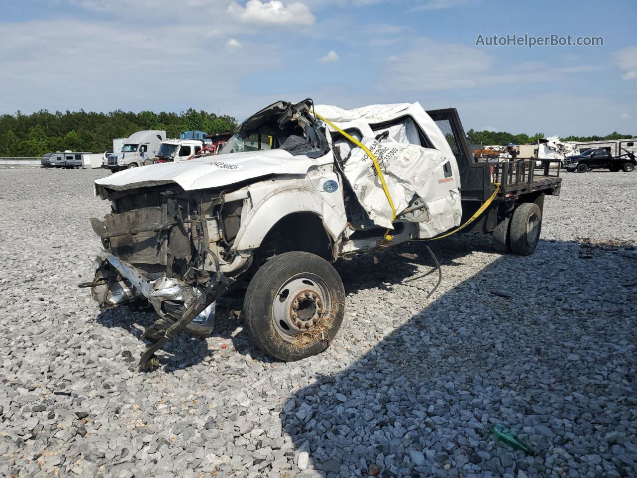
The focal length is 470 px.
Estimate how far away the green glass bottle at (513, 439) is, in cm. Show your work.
Edges: (490, 427), (534, 453)
Real size ~ 32.7 cm
Size in the image = sqrt((534 - 490)**2 + (453 - 427)**2) = 51 px
Depth = focal length * real size / size in the image = 470 * 32.7 / 51 = 301.4 cm
